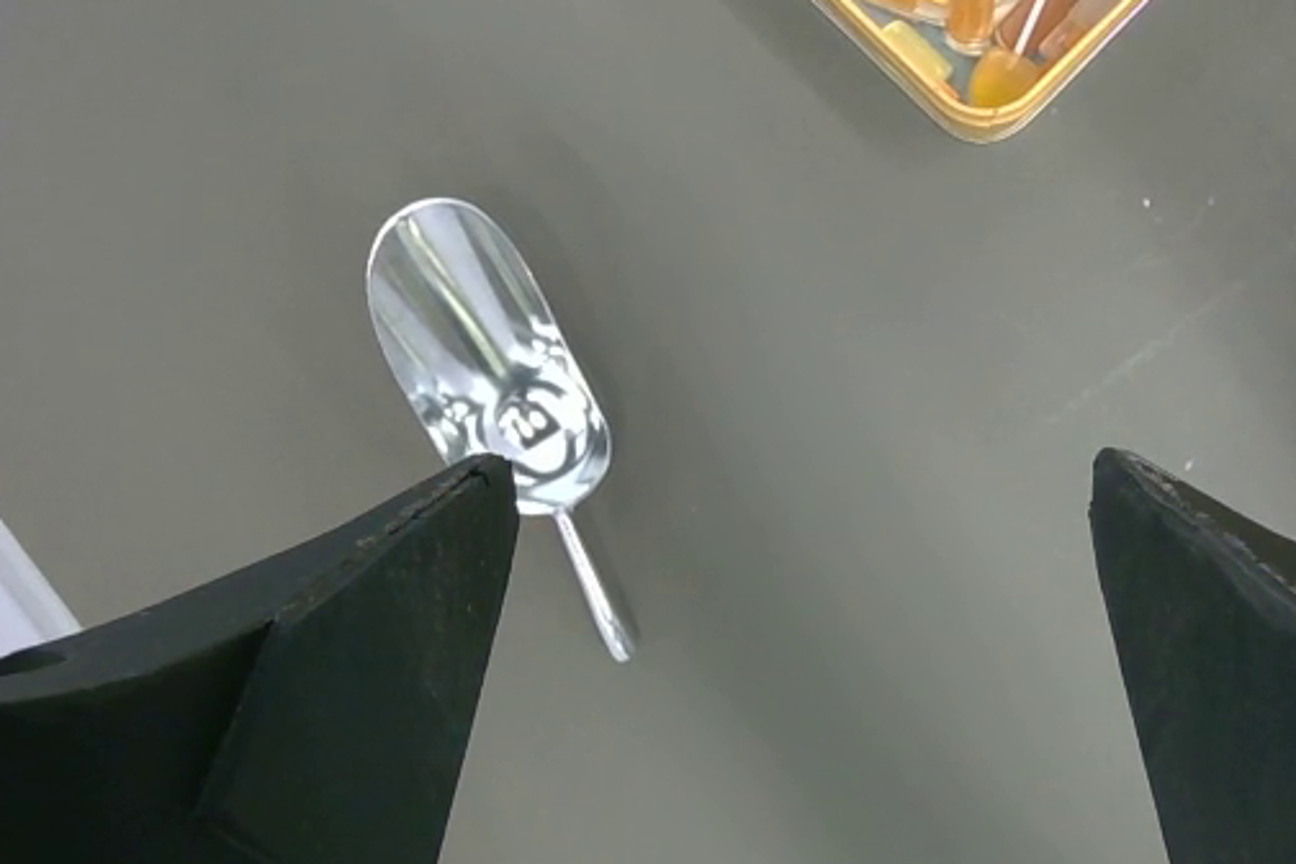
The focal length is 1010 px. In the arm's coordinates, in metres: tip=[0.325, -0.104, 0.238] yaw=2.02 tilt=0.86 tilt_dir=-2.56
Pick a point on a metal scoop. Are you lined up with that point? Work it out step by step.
Metal scoop: at (479, 358)
Spot straight below the gripper: (902, 387)
Offset right in the picture ≈ -0.139 m
Offset up in the picture ≈ 0.013 m
Picture right, in the arm's axes = (cos(yaw), sin(yaw)) = (cos(2.02), sin(2.02)) = (-0.434, 0.901)
Picture up, in the arm's axes = (-sin(yaw), cos(yaw)) = (-0.901, -0.434)
Move = offset right · picture right + offset up · picture up = -0.139 · (-0.434, 0.901) + 0.013 · (-0.901, -0.434) = (0.049, -0.131) m
Goal = tip + move = (0.325, -0.104) + (0.049, -0.131) = (0.374, -0.235) m
Length of the move = √(0.049² + (-0.131)²) = 0.140 m
Lined up (within 0.02 m)? 0.140 ≥ 0.02, so no
